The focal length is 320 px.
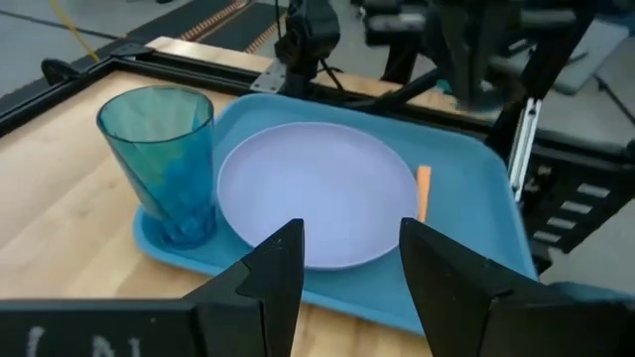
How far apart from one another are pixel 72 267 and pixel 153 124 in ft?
0.570

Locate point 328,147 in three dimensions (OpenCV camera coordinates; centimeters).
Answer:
(1.3, -5.1, 48.1)

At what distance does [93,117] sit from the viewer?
508mm

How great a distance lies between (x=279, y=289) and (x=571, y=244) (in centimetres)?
73.2

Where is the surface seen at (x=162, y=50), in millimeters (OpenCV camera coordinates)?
(-334, -278, 674)

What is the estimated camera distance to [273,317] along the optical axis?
7.2cm

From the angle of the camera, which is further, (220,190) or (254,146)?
(254,146)

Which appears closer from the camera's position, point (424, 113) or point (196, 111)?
point (196, 111)

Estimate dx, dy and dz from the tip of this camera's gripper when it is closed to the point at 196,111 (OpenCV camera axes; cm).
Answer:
(-12.6, -8.5, 19.1)

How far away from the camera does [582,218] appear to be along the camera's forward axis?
0.568m

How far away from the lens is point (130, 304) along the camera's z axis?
3.5 cm

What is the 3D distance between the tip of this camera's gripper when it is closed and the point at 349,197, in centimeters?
31.7

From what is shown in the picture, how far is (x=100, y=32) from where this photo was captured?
2.683 m

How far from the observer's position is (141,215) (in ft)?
1.166

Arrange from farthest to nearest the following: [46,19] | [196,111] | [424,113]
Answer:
[46,19]
[424,113]
[196,111]

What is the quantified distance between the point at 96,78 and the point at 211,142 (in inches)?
18.03

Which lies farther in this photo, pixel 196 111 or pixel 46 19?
pixel 46 19

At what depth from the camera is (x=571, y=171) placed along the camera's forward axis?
521 mm

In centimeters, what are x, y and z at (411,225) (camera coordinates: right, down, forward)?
(2.8, 1.3, 9.7)

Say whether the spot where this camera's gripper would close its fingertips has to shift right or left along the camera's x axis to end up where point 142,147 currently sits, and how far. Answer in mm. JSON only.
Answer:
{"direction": "left", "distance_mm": 143}

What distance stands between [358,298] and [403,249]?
0.818ft

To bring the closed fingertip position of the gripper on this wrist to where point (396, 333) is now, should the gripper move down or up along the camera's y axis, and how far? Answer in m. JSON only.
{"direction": "down", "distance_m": 0.129}

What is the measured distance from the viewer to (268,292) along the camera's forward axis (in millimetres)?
67

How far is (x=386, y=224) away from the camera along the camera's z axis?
386 millimetres

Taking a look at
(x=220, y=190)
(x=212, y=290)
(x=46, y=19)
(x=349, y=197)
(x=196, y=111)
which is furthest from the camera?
(x=46, y=19)

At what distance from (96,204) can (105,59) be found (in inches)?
14.46

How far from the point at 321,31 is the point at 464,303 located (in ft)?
1.679
